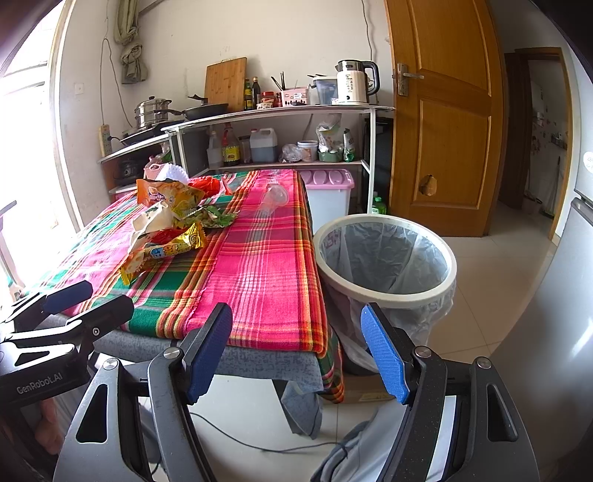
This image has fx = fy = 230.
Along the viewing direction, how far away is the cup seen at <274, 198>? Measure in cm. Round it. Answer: 37 centimetres.
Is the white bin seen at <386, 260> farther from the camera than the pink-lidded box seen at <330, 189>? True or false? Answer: False.
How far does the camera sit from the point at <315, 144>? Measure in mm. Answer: 1284 millimetres.
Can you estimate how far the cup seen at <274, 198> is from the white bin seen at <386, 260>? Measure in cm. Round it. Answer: 27 centimetres.
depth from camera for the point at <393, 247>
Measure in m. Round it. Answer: 0.45 metres.
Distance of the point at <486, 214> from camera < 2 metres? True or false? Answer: True.
